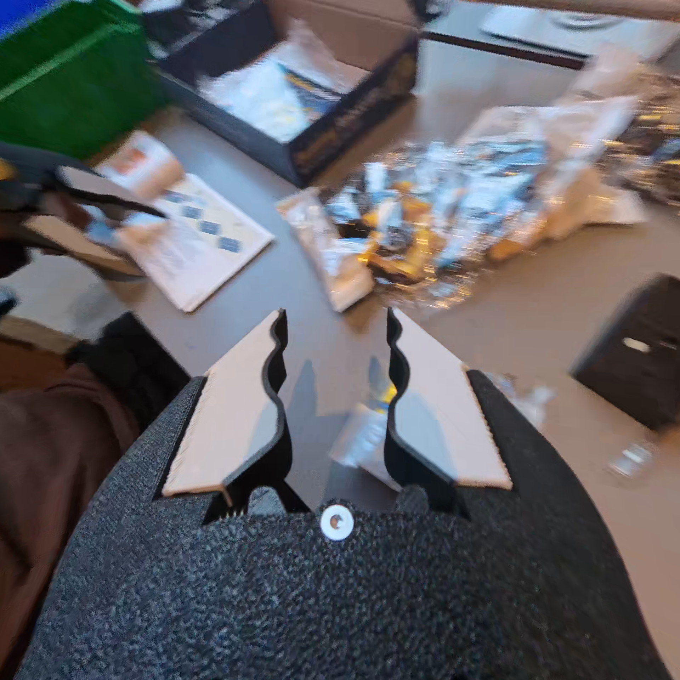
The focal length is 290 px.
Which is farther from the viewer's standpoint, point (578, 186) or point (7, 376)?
point (7, 376)

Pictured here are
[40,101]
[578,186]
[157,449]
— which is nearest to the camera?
[157,449]

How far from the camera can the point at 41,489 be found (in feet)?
0.836

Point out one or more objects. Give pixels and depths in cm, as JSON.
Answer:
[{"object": "black block", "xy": [633, 353], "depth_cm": 20.3}, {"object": "green bin", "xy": [69, 73], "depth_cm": 39.2}, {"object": "sheet", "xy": [206, 254], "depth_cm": 34.0}]

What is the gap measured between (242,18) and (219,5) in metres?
0.218

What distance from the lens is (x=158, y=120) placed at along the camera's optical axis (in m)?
0.477

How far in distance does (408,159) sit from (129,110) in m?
0.476

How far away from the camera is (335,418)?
24.5 centimetres

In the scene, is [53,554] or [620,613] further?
[53,554]

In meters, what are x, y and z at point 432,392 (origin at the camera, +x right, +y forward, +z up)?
(0.028, 0.086, -0.016)

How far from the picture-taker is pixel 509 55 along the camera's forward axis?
0.395 metres

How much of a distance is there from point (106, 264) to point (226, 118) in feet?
0.774

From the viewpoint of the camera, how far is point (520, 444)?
0.071m

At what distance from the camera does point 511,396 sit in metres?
0.228

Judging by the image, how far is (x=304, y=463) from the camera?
235mm

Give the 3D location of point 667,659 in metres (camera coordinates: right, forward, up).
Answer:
(0.185, 0.161, -0.180)

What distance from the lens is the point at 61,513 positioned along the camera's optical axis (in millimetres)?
252

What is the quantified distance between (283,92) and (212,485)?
1.699 feet
